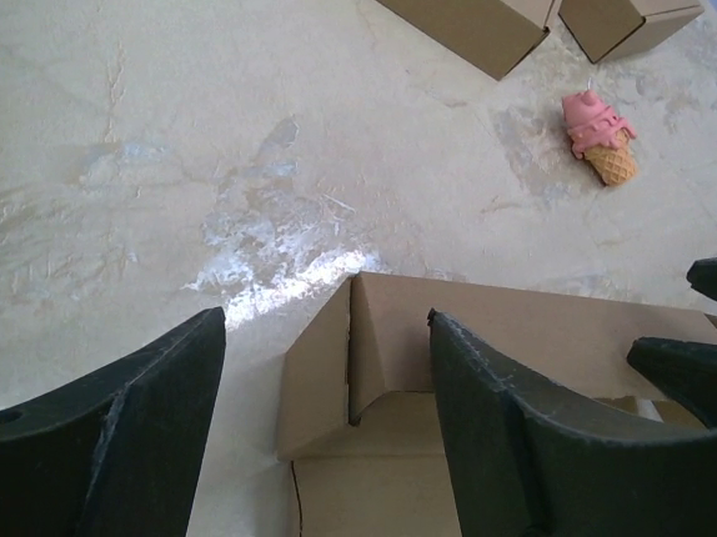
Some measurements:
- What is the forward (approach-axis) distance from the jaw tips to the small pink toy seen at [601, 134] in mm?
- The approach-axis offset between the TCP and the small pink toy seen at [601, 134] is 199 millimeters.
- Please report the left/right offset of the small pink toy seen at [601, 134] from the gripper. In mm, please.
- The arm's lateral step to align the jaws with the small pink toy seen at [601, 134] is 183 millimeters right.
- With respect to the gripper, is the shallow brown corrugated-cardboard paper box seen at [362, 455] located on the left or on the right?
- Relative to the end effector, the shallow brown corrugated-cardboard paper box seen at [362, 455] falls on the right.
